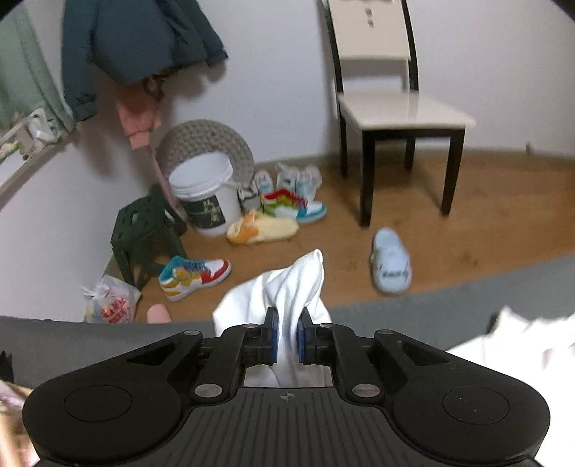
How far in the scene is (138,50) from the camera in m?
0.573

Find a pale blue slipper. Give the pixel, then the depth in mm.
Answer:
(391,264), 789 mm

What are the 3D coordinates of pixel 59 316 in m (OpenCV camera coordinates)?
(-0.755, 0.225, 0.653)

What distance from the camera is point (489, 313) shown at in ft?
0.635

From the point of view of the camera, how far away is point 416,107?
2.473 ft

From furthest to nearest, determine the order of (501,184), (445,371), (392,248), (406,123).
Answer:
1. (501,184)
2. (392,248)
3. (406,123)
4. (445,371)

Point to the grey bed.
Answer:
[413,320]

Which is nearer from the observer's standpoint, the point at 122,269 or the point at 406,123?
the point at 406,123

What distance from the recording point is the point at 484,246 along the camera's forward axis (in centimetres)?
81.6

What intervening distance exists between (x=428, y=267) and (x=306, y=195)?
56.4 centimetres

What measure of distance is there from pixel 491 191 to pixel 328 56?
3.219 feet

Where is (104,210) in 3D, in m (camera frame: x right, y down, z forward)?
(-0.745, -0.161, 0.933)

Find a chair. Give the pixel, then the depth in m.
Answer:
[392,111], 0.728 m

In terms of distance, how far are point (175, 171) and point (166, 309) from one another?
52.8 centimetres

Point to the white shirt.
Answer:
[288, 287]

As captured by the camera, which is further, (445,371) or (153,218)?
(153,218)

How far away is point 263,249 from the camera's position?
3.263 feet

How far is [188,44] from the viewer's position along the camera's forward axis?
0.720m

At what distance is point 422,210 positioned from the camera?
3.257 ft

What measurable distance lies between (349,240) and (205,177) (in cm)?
57.2

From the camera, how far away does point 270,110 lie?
1089mm

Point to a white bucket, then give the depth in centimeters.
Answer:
[206, 196], 94.8 centimeters
